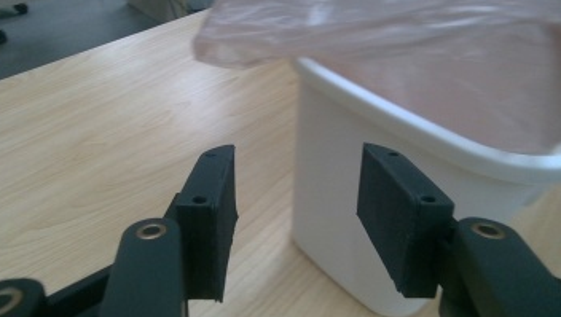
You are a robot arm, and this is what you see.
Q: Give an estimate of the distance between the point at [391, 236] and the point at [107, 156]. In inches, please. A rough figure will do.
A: 12 inches
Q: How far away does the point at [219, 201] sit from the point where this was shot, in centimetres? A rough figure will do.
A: 7 centimetres
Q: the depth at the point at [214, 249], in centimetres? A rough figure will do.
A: 7 centimetres
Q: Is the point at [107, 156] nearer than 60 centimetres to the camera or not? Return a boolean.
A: true
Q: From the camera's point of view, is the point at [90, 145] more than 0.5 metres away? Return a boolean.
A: false
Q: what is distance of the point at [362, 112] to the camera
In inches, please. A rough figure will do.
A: 5 inches
